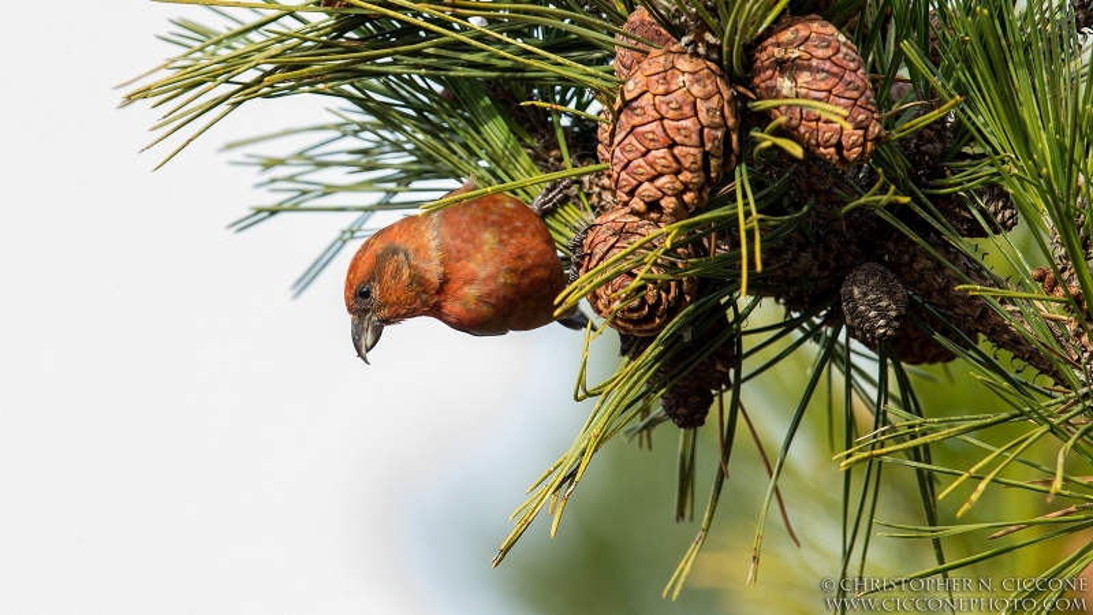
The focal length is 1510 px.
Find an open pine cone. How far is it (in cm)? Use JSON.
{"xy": [671, 135], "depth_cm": 45.8}
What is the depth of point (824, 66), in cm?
45.5
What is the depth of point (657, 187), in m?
0.461
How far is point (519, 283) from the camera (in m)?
0.661
